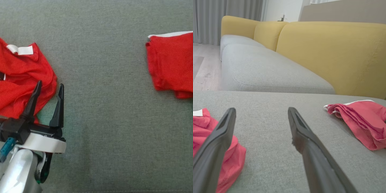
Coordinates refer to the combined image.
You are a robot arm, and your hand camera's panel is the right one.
- nearer to lens (the surface at 384,172 / the yellow upholstered sofa at 342,51): surface at 384,172
- greater camera distance (the surface at 331,23, the surface at 205,42): surface at 205,42
- the surface at 298,177 camera depth (cm): 16.7
- depth order the surface at 244,131 vs the surface at 228,32 - farther: surface at 228,32
- the surface at 293,25 z distance from camera (cm): 131.4
